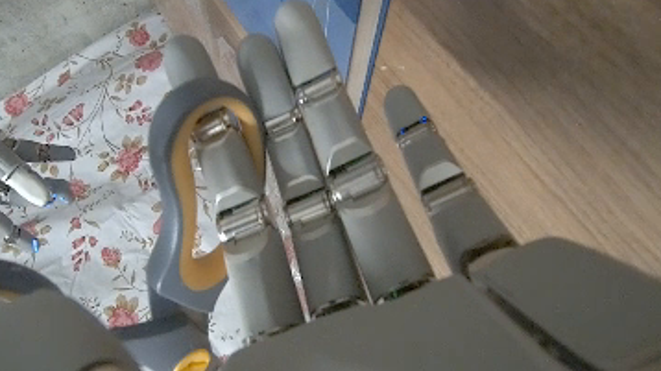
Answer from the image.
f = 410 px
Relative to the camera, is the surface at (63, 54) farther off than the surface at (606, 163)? Yes.
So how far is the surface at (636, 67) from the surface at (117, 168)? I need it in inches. It comes to 33.9 in.
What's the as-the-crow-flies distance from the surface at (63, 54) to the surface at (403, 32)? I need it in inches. Somewhere around 40.0 in.
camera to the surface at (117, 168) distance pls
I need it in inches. The surface at (117, 168) sits about 32.0 in away.
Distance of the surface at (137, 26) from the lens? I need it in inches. It's about 36.6 in away.
